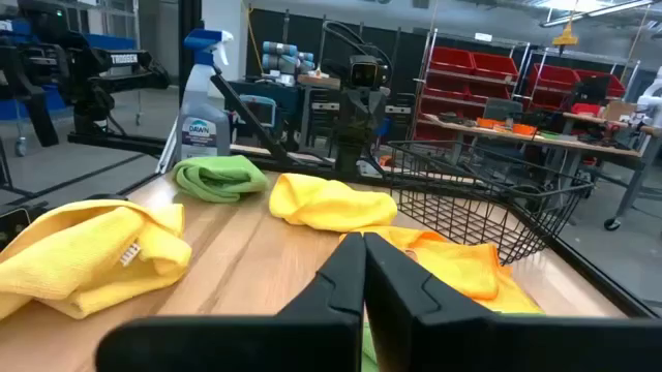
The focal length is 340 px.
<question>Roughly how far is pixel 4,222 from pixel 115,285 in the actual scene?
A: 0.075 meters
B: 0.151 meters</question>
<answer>B</answer>
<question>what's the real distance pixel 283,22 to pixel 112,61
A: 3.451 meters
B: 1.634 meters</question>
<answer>A</answer>
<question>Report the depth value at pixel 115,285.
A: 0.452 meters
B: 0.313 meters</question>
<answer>B</answer>
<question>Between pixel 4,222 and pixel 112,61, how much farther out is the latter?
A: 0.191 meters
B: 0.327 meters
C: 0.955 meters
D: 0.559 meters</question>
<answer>B</answer>
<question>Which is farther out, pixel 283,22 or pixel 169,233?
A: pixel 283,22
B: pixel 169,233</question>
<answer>A</answer>
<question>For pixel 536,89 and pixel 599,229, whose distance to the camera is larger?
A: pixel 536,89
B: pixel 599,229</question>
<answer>A</answer>
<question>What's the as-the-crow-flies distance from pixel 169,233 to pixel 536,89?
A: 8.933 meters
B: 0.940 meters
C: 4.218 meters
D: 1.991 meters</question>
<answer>C</answer>
